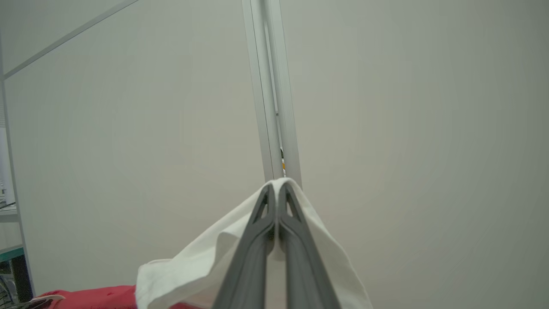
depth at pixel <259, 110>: 41.3 centimeters
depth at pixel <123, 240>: 52.2 centimeters
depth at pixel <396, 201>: 33.8 centimeters
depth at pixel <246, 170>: 42.8 centimeters
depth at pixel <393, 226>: 34.0 centimeters
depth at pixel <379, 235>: 34.8 centimeters
